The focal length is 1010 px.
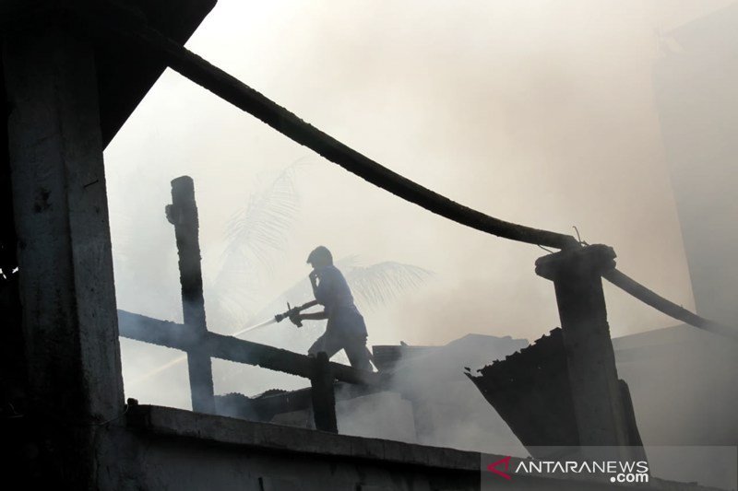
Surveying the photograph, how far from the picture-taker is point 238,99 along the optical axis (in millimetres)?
3686

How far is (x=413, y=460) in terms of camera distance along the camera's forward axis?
4102mm

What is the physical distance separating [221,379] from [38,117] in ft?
79.9

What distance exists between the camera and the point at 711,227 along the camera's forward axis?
18.0 metres

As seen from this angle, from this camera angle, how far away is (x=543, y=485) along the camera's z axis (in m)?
5.05

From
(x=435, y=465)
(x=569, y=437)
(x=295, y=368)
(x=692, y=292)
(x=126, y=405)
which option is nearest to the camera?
(x=126, y=405)

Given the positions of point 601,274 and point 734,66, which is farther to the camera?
point 734,66

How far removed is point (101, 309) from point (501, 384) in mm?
3998

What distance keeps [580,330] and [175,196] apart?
100 inches

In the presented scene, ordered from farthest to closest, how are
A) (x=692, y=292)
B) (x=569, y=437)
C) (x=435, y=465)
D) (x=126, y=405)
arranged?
1. (x=692, y=292)
2. (x=569, y=437)
3. (x=435, y=465)
4. (x=126, y=405)

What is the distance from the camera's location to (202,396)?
5043mm

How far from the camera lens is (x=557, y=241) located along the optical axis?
6.09 m

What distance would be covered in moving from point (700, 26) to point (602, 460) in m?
15.3

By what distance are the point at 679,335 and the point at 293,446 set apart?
7519 millimetres

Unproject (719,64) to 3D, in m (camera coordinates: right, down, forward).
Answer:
(6.59, -3.42, 18.97)

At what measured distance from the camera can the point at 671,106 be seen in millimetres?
20219

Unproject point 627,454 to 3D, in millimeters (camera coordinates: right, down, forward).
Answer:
(1484, 1201, 5777)

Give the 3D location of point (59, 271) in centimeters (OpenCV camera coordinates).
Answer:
(-91, 8, 295)

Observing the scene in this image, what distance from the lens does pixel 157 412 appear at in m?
2.95

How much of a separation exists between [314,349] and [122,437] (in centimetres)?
801

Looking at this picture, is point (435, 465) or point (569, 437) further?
point (569, 437)

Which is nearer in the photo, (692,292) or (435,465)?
(435,465)

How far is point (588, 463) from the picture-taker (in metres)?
5.79
